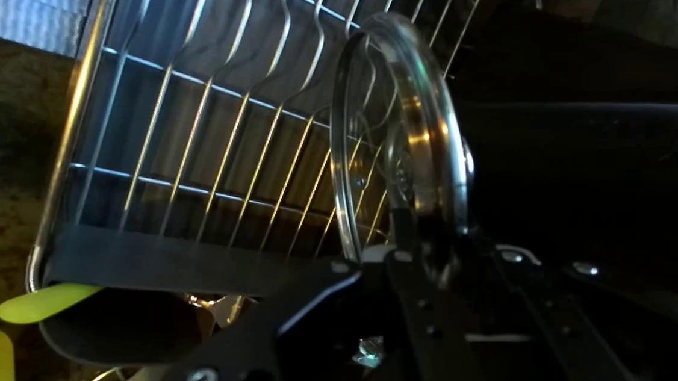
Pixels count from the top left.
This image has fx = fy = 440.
* **deeper of the spot at pixel column 625, row 88 and the spot at pixel column 304, row 263:** the spot at pixel column 304, row 263
* **closest to lens, the spot at pixel column 9, row 168 or the spot at pixel column 450, row 167:** the spot at pixel column 450, row 167
* **the spot at pixel column 573, row 363 distance to camera:** 8 cm
